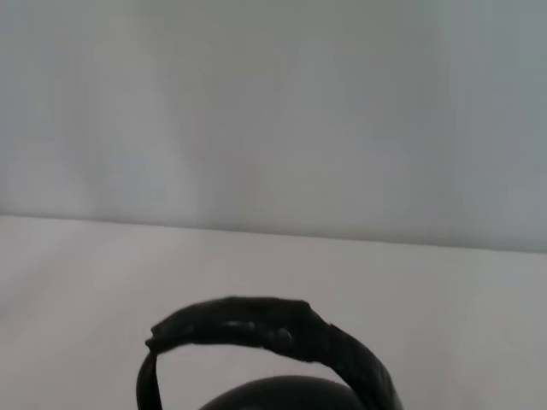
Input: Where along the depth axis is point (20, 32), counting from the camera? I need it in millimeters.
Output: approximately 562 millimeters
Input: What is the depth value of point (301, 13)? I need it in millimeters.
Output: approximately 412 millimeters
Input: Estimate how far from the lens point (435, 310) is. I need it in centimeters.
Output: approximately 39.1 centimeters
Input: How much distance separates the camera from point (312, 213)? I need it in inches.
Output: approximately 20.3 inches
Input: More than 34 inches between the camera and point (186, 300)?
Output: no
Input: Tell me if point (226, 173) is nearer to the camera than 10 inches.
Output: no
